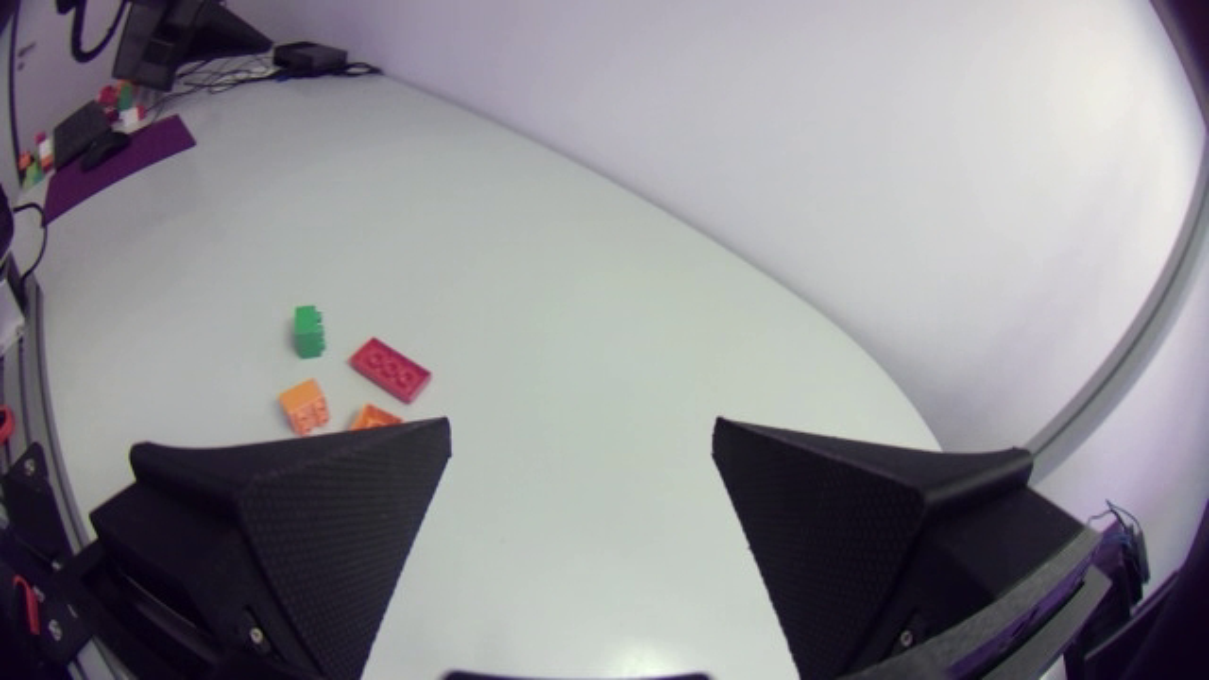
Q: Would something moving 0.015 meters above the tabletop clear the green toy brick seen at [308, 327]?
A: no
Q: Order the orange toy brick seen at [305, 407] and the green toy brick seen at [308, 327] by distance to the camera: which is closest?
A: the orange toy brick
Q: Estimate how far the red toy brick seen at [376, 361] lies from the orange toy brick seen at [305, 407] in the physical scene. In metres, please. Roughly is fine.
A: approx. 0.08 meters
